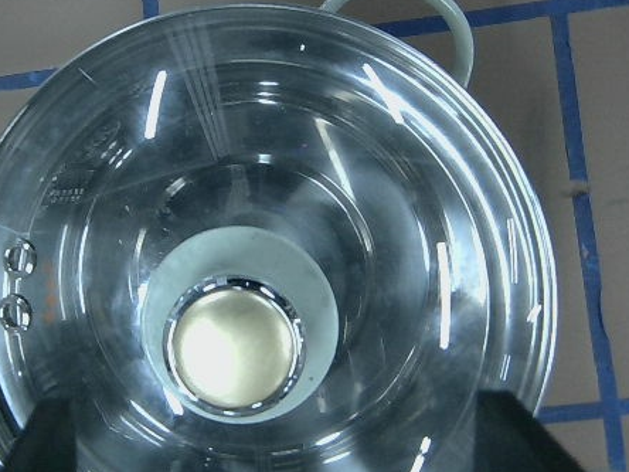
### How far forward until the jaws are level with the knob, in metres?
0.041

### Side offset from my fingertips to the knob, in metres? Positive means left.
+0.008

